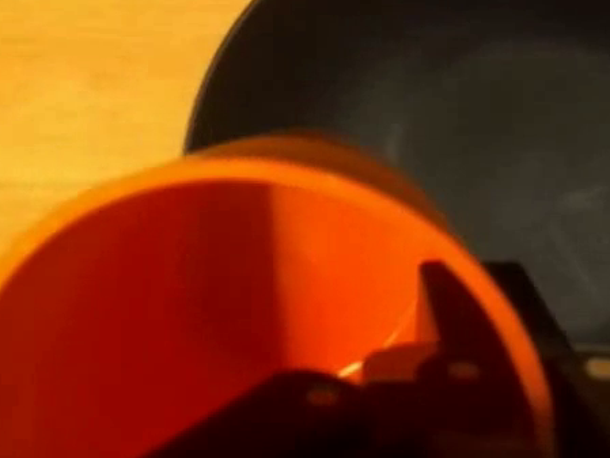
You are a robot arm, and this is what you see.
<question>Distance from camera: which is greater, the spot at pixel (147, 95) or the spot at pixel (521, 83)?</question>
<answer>I'd go with the spot at pixel (147, 95).</answer>
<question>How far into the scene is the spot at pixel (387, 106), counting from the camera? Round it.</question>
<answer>The spot at pixel (387, 106) sits about 12 in away.</answer>
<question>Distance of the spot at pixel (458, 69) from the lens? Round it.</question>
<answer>I'd say 12 in.</answer>
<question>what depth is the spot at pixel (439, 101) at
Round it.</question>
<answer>12 in.</answer>
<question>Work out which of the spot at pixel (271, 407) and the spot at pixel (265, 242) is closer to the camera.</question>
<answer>The spot at pixel (271, 407), by the look of it.</answer>
